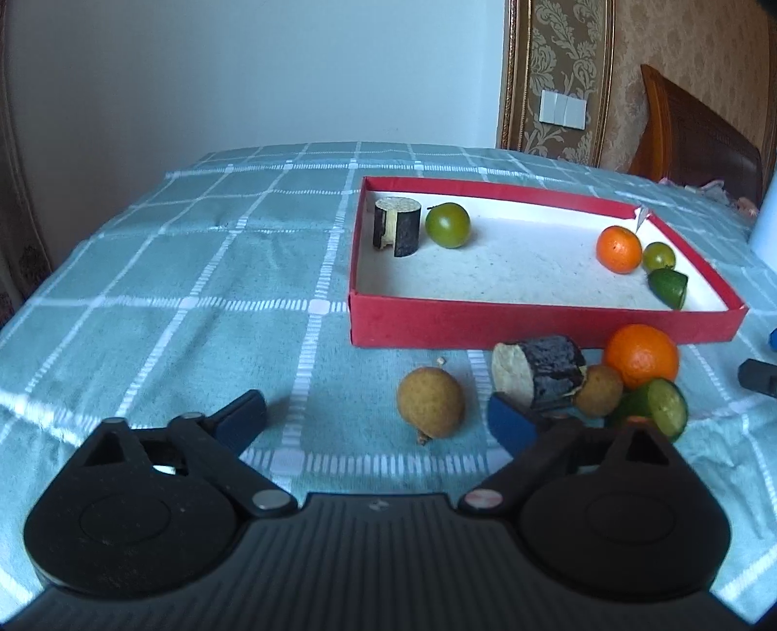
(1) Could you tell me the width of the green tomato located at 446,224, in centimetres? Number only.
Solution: 3.3
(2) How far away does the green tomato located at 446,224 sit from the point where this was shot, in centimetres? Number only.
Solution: 25.1
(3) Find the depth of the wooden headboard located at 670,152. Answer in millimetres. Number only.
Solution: 831
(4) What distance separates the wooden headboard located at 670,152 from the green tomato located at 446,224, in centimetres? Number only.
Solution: 118.8
